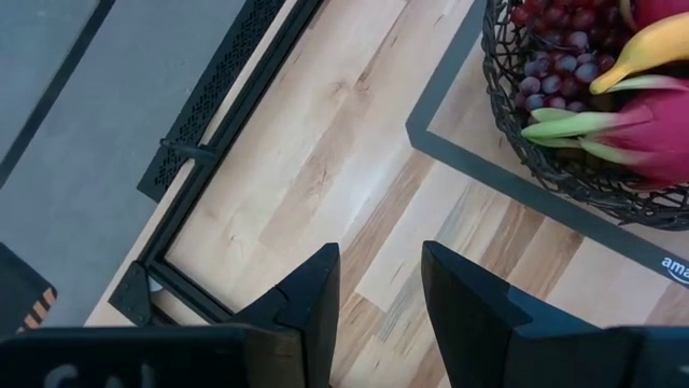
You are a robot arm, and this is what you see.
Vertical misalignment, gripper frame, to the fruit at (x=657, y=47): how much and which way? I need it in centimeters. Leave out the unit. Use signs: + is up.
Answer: 7.4
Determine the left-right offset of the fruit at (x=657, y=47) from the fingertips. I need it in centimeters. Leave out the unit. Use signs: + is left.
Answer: -24.2
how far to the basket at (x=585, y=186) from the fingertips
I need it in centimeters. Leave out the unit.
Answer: 25.2
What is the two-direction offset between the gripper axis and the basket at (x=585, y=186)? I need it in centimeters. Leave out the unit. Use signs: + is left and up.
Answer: (-18.2, -3.2)
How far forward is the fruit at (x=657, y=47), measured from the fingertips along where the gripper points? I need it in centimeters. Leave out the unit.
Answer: 21.1
